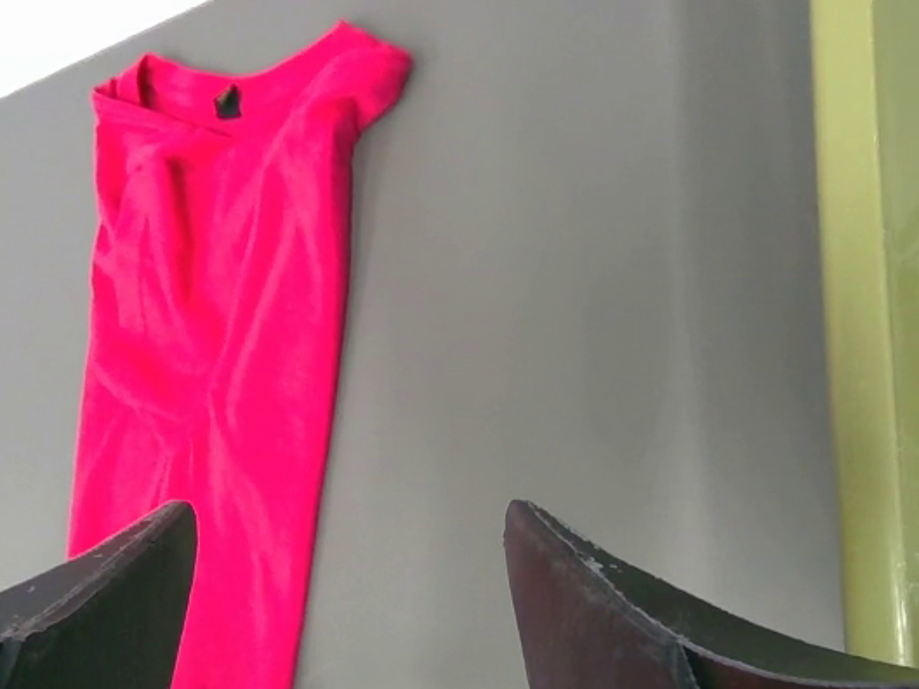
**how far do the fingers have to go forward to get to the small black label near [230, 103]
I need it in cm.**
Around 31.9 cm

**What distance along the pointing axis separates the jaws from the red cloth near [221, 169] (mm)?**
Around 292 mm

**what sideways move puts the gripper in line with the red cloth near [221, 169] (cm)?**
8.1 cm left

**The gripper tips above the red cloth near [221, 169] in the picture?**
No

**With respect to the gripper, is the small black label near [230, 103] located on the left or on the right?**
Left

